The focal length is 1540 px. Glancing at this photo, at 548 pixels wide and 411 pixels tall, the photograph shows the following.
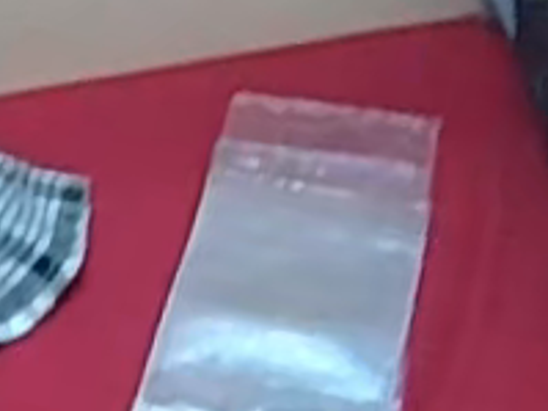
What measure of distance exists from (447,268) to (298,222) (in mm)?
69

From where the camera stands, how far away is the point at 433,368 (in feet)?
2.113

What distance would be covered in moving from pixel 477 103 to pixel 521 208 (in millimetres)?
76

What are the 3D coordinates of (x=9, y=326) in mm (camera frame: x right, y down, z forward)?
(-113, 52, 654)

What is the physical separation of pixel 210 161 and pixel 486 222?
12.7 cm

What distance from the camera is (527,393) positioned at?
0.631 meters

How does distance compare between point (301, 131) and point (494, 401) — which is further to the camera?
point (301, 131)

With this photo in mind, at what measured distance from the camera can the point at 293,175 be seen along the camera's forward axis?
720mm

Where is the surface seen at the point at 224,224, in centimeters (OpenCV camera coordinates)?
(-2.2, 0.9, 69.9)

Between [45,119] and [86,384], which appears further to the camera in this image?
[45,119]

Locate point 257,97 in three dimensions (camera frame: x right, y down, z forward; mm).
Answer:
(-8, -52, 758)

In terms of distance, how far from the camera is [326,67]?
2.547 ft

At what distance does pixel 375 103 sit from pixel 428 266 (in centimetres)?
10.7

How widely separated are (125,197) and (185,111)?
0.065 meters

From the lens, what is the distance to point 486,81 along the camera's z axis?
0.765 metres

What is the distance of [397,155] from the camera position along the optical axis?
0.729 meters

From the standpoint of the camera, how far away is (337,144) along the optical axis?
2.410 ft

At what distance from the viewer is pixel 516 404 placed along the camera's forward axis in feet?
2.063

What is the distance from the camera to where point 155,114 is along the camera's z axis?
748mm

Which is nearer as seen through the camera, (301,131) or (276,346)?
(276,346)

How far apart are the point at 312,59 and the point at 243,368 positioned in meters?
0.199
